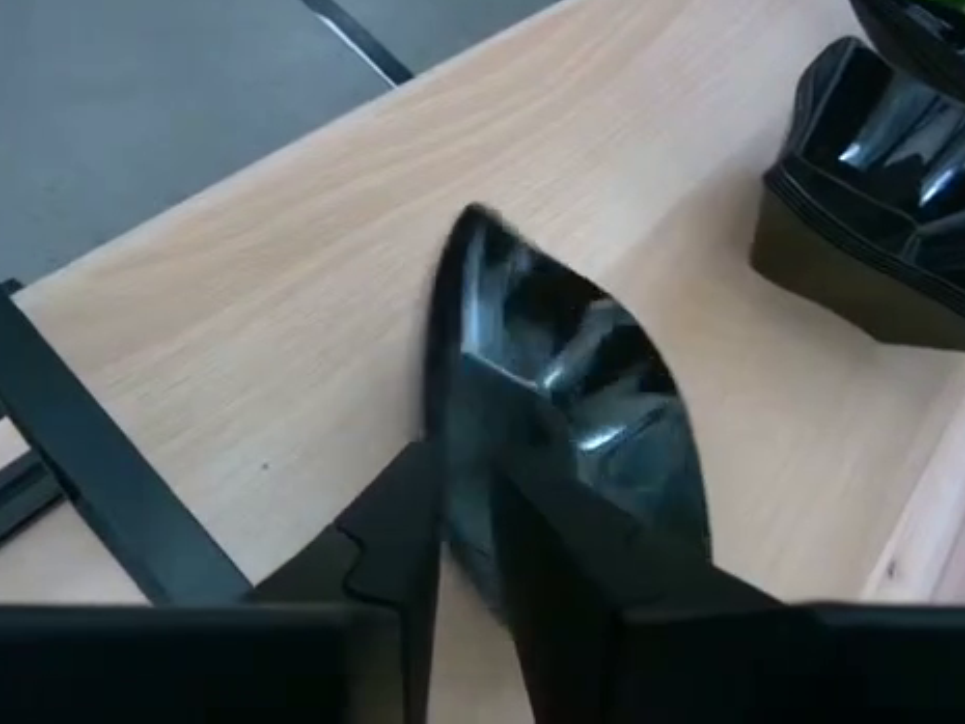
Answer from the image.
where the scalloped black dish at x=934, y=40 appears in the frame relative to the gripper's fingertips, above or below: above
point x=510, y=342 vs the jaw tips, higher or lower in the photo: higher
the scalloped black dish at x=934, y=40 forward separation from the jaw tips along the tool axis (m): 0.194
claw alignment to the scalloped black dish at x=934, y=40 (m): right: 0.198; up: 0.083
